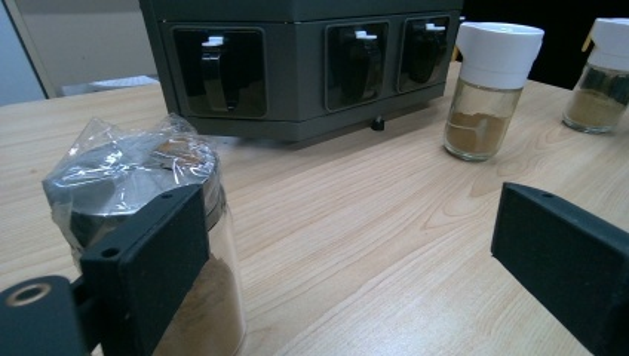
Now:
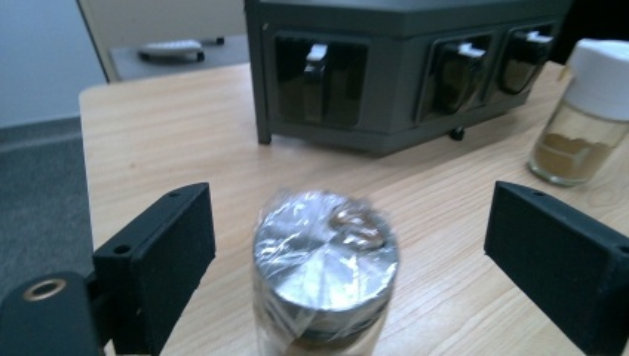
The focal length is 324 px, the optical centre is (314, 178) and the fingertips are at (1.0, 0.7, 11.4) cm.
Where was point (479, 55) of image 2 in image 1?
[373, 38]
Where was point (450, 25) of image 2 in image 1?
[342, 13]
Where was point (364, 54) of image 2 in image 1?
[259, 42]
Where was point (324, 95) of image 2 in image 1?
[225, 84]
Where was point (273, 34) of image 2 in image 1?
[171, 27]
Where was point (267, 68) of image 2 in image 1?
[172, 64]
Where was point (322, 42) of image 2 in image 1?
[218, 32]
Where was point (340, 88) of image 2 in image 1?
[244, 80]
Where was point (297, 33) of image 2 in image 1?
[194, 24]
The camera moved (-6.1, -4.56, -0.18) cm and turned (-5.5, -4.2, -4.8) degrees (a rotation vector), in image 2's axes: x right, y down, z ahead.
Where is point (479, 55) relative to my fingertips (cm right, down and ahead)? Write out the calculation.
Same point in image 1: (373, 38)
Lens distortion: small
With the camera's turn undone = (373, 38) rotated by (5.5, 4.2, 4.8) degrees = (415, 3)
Parallax in x = 415 - 479 = -64 px
Pixels from centre = 415 - 314 = 101 px
Depth = (focal length × move right - pixels from centre × move ahead) / parallax = (324 × (-6.1) - 101 × (-0.18)) / (-64) = (-1976.4 - (-18.18)) / (-64) = -1958.22 / (-64) = 30.6 cm
Right of the camera ≈ 15.8 cm
Down from the camera ≈ -11.8 cm
Offset = (right, down, depth) - fingertips = (15.8, -11.8, 30.6) - (1.0, 0.7, 11.4) = (14.8, -12.5, 19.2) cm
Is that point where the fingertips would close? no
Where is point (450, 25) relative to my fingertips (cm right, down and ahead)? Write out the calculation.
Same point in image 1: (342, 13)
Lens distortion: small
With the camera's turn undone = (342, 13) rotated by (5.5, 4.2, 4.8) degrees = (384, -26)
Parallax in x = 384 - 450 = -66 px
Pixels from centre = 384 - 314 = 70 px
Depth = (focal length × move right - pixels from centre × move ahead) / parallax = (324 × (-6.1) - 70 × (-0.18)) / (-66) = (-1976.4 - (-12.6)) / (-66) = -1963.8 / (-66) = 29.8 cm
Right of the camera ≈ 12.6 cm
Down from the camera ≈ -14.2 cm
Offset = (right, down, depth) - fingertips = (12.6, -14.2, 29.8) - (1.0, 0.7, 11.4) = (11.6, -14.9, 18.4) cm
Is that point where the fingertips would close? no
